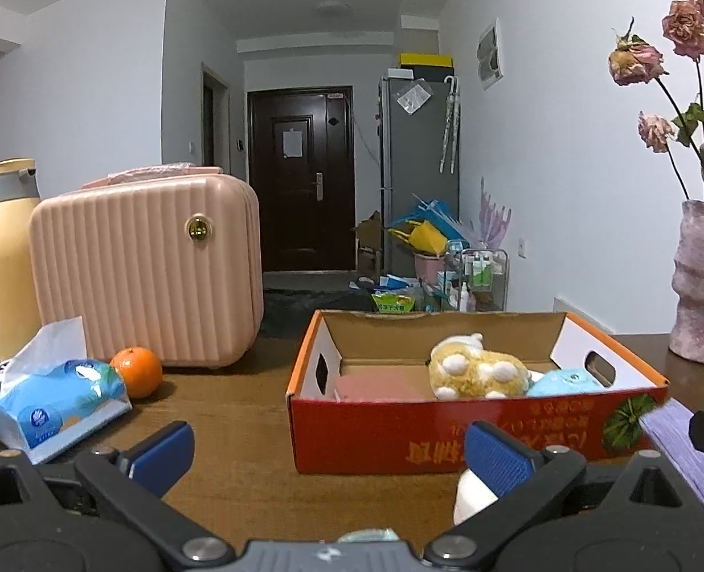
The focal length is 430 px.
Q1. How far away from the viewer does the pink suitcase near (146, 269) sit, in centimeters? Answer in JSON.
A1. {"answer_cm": 46}

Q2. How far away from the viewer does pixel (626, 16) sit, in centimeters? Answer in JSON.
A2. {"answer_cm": 85}

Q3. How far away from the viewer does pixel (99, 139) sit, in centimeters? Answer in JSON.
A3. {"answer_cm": 243}

